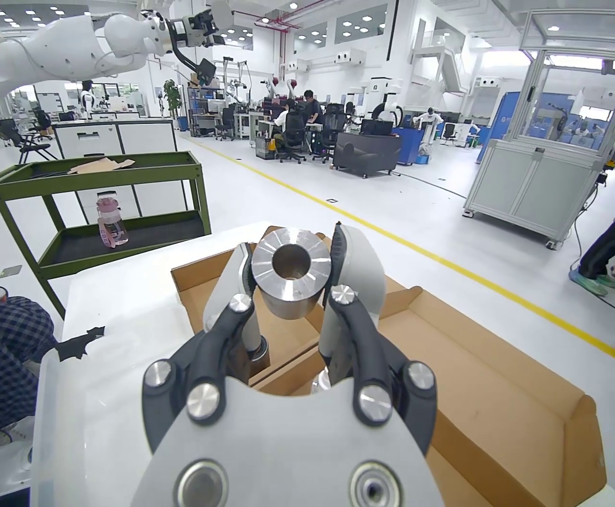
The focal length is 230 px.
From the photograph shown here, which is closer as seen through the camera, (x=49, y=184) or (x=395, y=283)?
(x=395, y=283)

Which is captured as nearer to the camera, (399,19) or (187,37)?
(187,37)

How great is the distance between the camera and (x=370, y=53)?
4660 mm

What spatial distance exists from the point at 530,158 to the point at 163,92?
272.88 inches

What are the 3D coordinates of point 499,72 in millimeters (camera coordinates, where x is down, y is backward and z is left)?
(-3395, -4108, -3974)

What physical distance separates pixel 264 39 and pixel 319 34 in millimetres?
1465

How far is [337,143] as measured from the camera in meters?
3.455

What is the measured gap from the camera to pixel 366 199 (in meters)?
2.633

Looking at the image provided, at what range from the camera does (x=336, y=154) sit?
11.637 ft

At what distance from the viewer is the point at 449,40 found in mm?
4075

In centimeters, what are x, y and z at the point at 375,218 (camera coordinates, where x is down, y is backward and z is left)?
(-24.7, -222.6, -73.2)

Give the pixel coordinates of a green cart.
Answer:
(128, 178)

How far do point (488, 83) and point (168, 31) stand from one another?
6.234 metres

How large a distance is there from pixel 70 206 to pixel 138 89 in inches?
175.62

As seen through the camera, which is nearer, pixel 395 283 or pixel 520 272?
pixel 395 283

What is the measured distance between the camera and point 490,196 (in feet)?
6.911

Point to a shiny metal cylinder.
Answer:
[290, 273]

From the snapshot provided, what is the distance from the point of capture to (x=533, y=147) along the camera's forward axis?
5.775 feet

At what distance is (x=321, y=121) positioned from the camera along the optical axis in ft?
13.793
